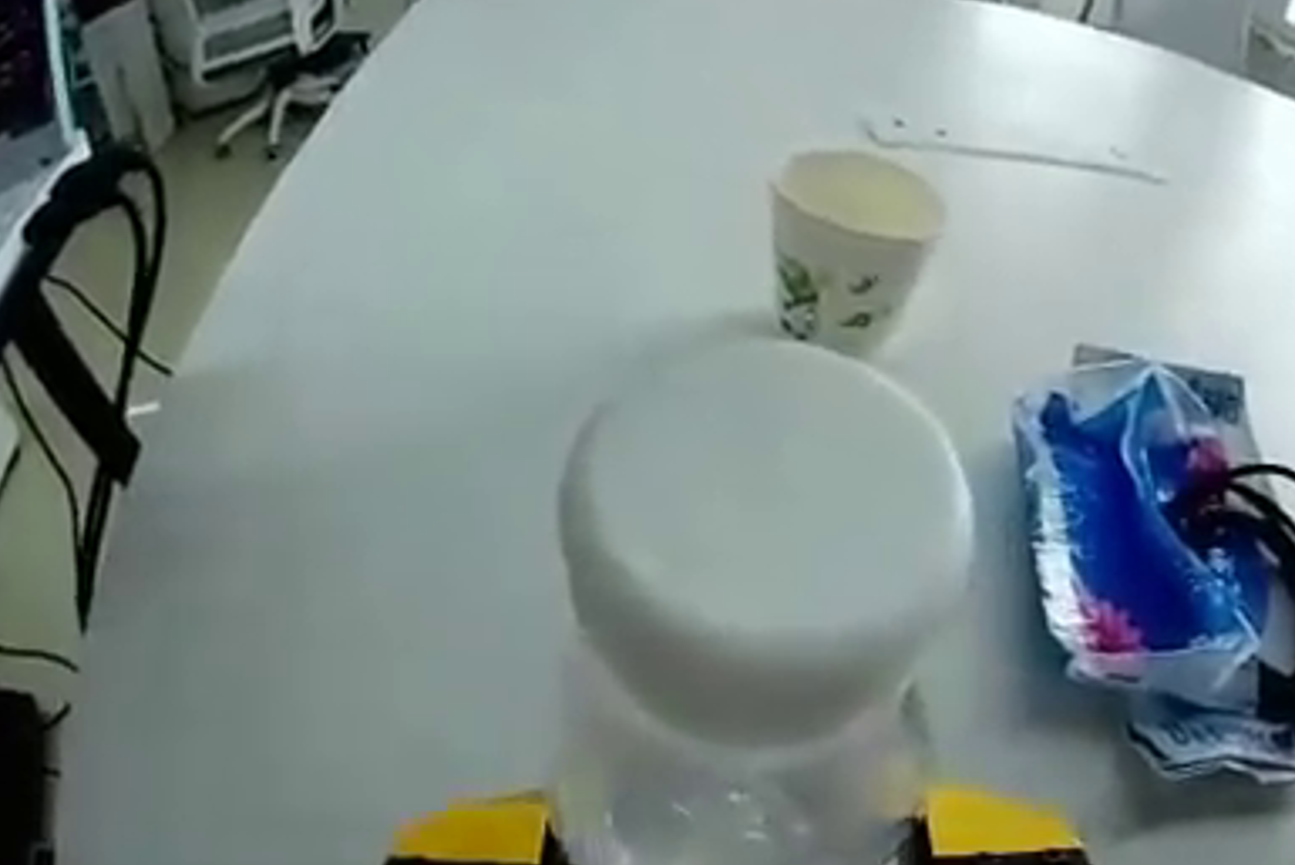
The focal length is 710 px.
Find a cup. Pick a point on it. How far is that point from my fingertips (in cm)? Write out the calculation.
Where the fingertips would meet: at (723, 755), depth: about 12.4 cm
Cup: at (845, 287), depth: about 26.8 cm
Ahead = object depth - fingertip depth = 26.8 - 12.4 = 14.4 cm
Right of the fingertips: about 4.5 cm
Down from the fingertips: about -12.7 cm
Straight-line distance = sqrt(ahead^2 + right^2 + down^2) = sqrt(14.4^2 + 4.5^2 + (-12.7)^2) = 19.7 cm
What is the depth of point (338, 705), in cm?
20.3
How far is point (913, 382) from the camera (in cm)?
31.4
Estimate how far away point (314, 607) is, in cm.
22.3
